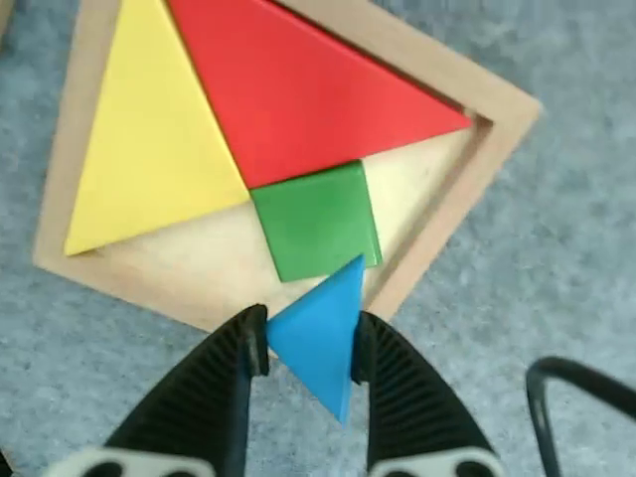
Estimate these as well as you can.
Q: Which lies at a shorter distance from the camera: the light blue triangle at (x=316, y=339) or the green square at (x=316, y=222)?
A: light blue triangle
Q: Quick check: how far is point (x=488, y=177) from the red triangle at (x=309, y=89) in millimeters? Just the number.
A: 57
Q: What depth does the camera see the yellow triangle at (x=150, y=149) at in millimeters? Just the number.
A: 132
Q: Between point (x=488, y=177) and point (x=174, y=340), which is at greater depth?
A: point (x=174, y=340)
